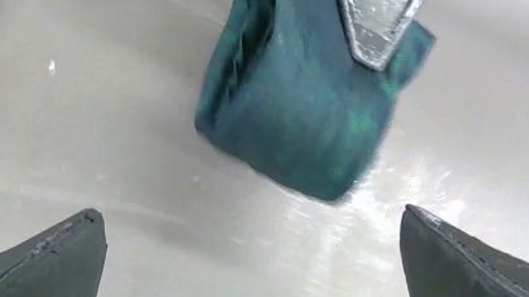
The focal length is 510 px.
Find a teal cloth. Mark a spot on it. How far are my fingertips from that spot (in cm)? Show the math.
Where the fingertips would meet: pixel (250, 219), depth ~ 14.9 cm
Teal cloth: pixel (287, 105), depth ~ 17.0 cm
Forward = object depth - fingertip depth = 17.0 - 14.9 = 2.1 cm
Right of the fingertips ~ 1.3 cm
Down from the fingertips ~ -3.6 cm
Total distance = sqrt(forward**2 + right**2 + down**2) = sqrt(2.1**2 + 1.3**2 + (-3.6)**2) = 4.4 cm
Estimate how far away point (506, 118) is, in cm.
32.5
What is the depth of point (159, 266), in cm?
28.3
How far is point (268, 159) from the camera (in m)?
0.18
